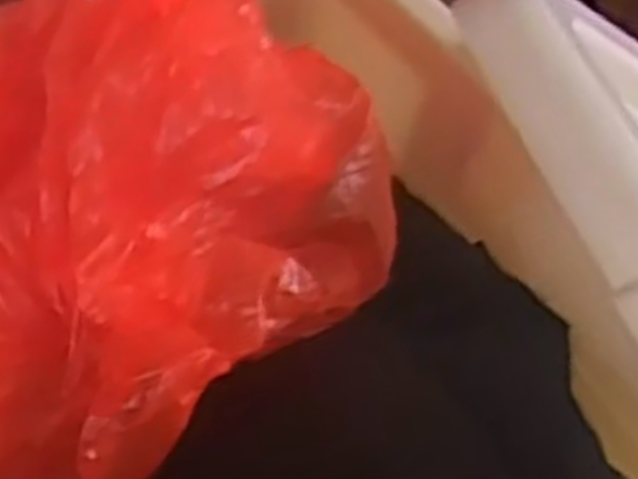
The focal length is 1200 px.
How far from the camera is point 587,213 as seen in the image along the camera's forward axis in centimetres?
48.2

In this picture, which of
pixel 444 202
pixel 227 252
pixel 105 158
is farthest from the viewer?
pixel 444 202

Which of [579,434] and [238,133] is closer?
[238,133]

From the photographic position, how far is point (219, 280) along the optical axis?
489 mm

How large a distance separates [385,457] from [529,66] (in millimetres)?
190

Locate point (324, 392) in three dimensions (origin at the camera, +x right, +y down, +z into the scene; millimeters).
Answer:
(2, 72, 569)

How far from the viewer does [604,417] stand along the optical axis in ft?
2.03

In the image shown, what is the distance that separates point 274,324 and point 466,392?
12.3 cm

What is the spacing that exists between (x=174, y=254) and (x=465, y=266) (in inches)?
7.16

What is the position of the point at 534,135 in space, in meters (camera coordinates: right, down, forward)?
(0.089, -0.043, 0.507)

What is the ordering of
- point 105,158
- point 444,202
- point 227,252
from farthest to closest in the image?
point 444,202 → point 105,158 → point 227,252

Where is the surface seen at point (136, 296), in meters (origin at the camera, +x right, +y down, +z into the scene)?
(-0.076, 0.024, 0.494)

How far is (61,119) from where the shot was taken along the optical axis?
0.58 meters

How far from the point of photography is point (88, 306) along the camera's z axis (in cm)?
49.8

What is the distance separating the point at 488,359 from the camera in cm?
59.5

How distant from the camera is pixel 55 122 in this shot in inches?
23.08

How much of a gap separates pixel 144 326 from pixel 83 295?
0.099 feet

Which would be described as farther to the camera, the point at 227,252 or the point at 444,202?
the point at 444,202

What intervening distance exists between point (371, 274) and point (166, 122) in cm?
11.8

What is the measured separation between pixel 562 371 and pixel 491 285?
2.18 inches

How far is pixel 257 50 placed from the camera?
20.92 inches

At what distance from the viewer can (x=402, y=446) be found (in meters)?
0.56
